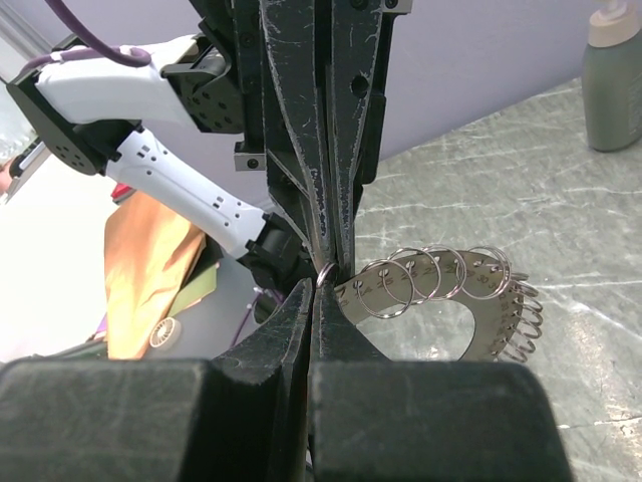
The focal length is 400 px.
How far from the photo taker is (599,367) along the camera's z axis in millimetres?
369

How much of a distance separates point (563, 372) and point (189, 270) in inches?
27.86

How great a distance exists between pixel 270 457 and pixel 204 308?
0.731 meters

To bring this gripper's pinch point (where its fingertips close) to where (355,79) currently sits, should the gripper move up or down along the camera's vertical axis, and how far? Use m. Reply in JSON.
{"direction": "up", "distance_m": 0.084}

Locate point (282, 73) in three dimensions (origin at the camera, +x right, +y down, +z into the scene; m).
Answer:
(-0.018, -0.066, 0.157)

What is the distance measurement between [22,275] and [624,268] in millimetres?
1725

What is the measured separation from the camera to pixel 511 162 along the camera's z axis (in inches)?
23.06

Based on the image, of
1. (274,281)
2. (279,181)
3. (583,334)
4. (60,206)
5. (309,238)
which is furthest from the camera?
(60,206)

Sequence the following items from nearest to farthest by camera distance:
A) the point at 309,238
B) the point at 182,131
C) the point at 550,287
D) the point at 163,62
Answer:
the point at 309,238 < the point at 163,62 < the point at 550,287 < the point at 182,131

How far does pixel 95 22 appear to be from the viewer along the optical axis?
1.994 feet

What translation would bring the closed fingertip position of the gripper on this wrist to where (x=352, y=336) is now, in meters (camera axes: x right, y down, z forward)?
(0.011, 0.004, -0.059)

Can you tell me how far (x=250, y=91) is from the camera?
0.643ft

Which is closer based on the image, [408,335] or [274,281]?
[408,335]

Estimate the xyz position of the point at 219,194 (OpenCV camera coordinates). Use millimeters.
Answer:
(-140, -57, 507)

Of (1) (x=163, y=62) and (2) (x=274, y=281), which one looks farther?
(2) (x=274, y=281)

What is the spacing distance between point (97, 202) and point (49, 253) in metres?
0.256

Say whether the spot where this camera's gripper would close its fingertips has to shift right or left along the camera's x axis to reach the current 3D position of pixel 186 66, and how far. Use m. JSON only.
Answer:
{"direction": "left", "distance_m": 0.102}

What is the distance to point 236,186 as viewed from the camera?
0.862 meters

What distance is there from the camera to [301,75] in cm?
15.7

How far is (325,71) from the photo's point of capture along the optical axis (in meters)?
0.163

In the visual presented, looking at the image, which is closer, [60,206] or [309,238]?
[309,238]

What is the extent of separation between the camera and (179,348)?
28.02 inches

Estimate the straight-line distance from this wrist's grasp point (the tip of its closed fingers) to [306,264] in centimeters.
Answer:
43.8

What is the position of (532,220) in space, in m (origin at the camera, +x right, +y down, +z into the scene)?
(0.263, -0.024, 0.506)

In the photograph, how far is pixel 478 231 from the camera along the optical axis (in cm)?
53.8

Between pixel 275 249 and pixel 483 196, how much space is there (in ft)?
1.013

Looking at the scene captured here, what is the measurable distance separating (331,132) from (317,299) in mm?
75
